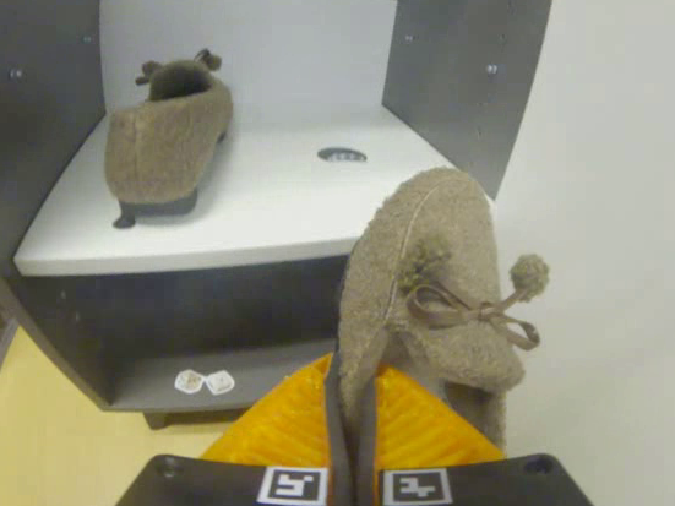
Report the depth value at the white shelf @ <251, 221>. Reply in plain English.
It's about 21.8 cm away.
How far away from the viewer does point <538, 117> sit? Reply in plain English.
Roughly 22.5 cm from the viewpoint.
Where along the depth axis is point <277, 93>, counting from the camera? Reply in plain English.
42.6 cm or so.
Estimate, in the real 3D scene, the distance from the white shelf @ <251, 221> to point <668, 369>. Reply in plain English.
Roughly 25.6 cm.
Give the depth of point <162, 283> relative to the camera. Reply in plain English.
It's roughly 42.5 cm from the lens.
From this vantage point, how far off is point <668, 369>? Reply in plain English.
Roughly 15.7 cm from the viewpoint.
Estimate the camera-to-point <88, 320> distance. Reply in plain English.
The camera is 29.3 cm from point <88, 320>.
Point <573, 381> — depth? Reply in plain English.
It's roughly 23.1 cm from the lens.
